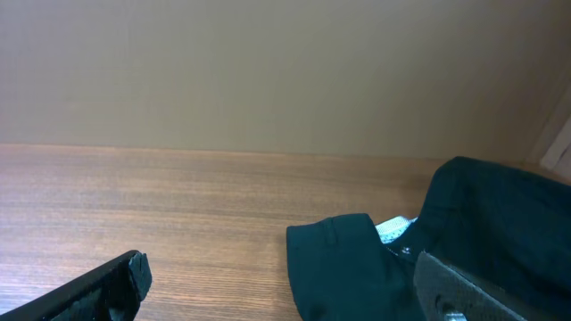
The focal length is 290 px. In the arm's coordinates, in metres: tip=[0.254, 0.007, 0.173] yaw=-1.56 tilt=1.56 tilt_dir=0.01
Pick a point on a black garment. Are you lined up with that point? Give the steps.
Black garment: at (492, 224)
Spot straight below the gripper: below the picture
Error right in the picture ≈ 0.229 m
Error up in the picture ≈ 0.181 m
Picture right, in the arm's axes = (cos(yaw), sin(yaw)) = (cos(-1.56), sin(-1.56)) = (0.011, -1.000)
Picture up, in the arm's axes = (-sin(yaw), cos(yaw)) = (1.000, 0.011)
Move = error right * picture right + error up * picture up = 0.229 * (0.011, -1.000) + 0.181 * (1.000, 0.011) = (0.184, -0.227) m
Target = tip + move = (0.254, 0.007) + (0.184, -0.227) = (0.438, -0.220) m
Distance to move = sqrt(0.184^2 + (-0.227)^2) = 0.292 m
Lined up (within 0.02 m)? 0.292 >= 0.02, so no
